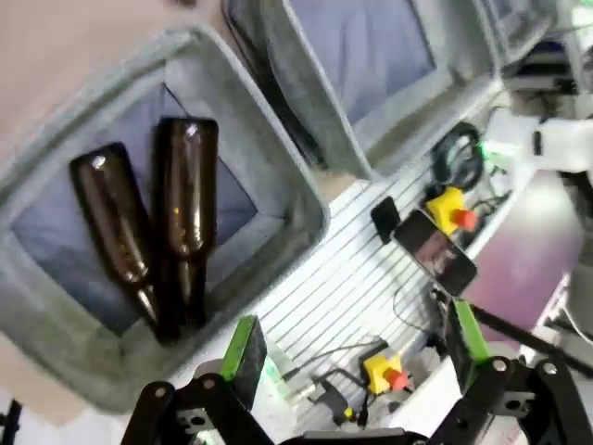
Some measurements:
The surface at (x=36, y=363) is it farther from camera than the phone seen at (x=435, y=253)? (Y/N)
N.
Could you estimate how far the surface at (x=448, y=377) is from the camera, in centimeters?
Approx. 73.1 cm.
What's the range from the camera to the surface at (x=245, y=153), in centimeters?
Approx. 32.4 cm.
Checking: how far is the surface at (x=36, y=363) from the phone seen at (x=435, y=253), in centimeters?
Approx. 57.5 cm.
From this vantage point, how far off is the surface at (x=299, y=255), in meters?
Approx. 0.297 m.
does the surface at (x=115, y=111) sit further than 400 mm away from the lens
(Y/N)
N.
